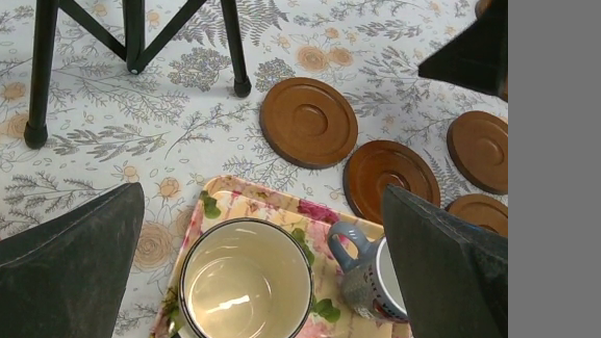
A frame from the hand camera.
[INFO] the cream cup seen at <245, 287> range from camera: 34.4 centimeters
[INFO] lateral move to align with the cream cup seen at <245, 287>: left 1.6 centimeters
